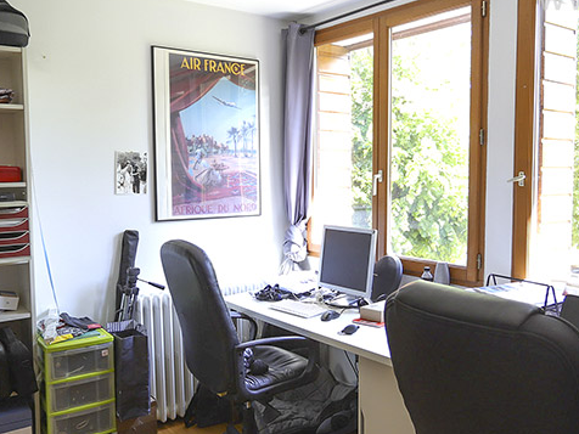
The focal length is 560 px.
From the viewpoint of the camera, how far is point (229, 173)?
3706 millimetres

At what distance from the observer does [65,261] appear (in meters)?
3.20

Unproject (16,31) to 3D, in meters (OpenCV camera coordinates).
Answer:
(-1.22, -0.84, 2.67)

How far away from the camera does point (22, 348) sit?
2703 millimetres

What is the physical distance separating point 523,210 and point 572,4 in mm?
966

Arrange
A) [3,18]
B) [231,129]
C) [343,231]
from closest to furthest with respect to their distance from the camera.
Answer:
1. [3,18]
2. [343,231]
3. [231,129]

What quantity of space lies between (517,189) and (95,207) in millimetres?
2270

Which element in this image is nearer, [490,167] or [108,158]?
[490,167]

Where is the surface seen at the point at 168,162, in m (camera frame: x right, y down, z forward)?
(-0.71, -0.33, 3.47)

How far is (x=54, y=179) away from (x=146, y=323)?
0.93 meters

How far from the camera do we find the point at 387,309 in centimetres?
122

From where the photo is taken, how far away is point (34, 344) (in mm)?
2842

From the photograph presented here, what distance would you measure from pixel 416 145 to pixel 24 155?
6.62ft

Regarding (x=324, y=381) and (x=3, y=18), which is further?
(x=324, y=381)

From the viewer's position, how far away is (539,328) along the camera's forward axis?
0.95m

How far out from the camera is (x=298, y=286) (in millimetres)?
3400

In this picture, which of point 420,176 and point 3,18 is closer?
point 3,18

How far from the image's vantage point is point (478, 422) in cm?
110

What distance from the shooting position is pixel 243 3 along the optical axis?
11.7 feet

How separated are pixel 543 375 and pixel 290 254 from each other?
296 cm

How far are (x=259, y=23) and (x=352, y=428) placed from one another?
2.65 meters

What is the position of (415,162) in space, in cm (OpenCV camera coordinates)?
(74, -32, 321)

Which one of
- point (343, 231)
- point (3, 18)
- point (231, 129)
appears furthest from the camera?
point (231, 129)
